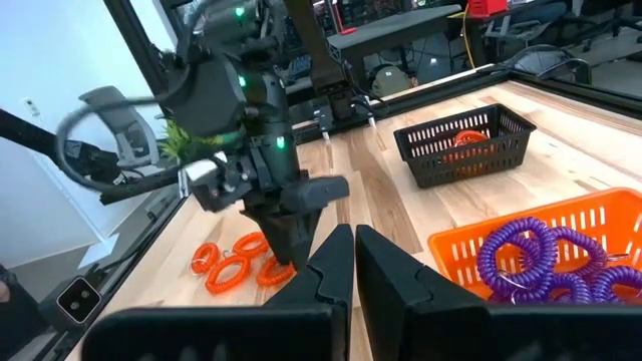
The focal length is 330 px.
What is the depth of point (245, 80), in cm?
26.7
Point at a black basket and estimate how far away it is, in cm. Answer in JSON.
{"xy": [442, 163], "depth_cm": 40.7}
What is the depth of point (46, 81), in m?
2.692
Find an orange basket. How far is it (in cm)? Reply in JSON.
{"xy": [603, 214], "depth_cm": 24.6}
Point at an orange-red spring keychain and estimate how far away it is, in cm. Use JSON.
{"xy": [206, 255], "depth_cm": 45.5}
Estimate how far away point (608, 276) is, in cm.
21.2
